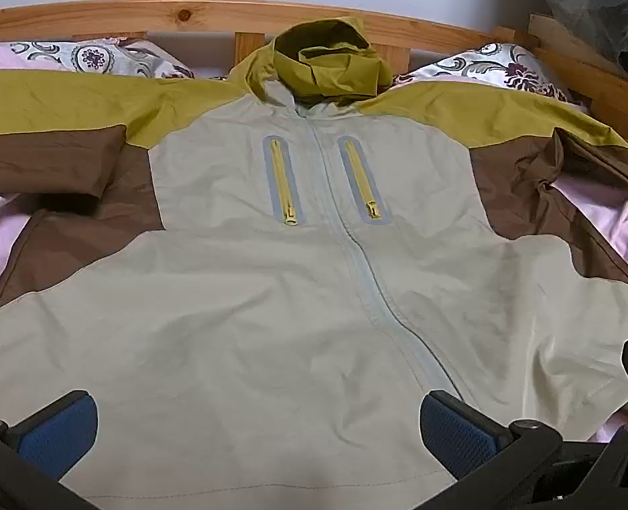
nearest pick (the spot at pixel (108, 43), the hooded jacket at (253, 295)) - The hooded jacket at (253, 295)
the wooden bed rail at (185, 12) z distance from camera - 0.715 m
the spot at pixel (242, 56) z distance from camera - 0.780 m
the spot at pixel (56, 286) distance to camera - 0.316 m
